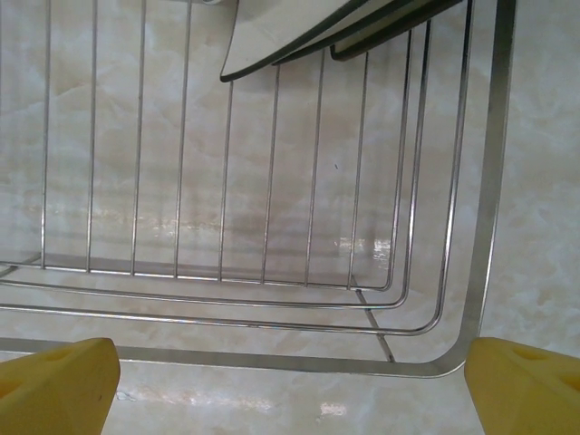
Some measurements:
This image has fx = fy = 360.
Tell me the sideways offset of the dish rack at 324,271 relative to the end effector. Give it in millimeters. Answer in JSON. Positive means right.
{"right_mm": 26}
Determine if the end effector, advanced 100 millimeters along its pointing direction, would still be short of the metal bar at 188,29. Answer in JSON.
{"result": true}
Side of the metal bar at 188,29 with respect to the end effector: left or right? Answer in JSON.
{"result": "left"}
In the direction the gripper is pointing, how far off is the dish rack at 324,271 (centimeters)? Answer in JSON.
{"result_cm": 15.9}
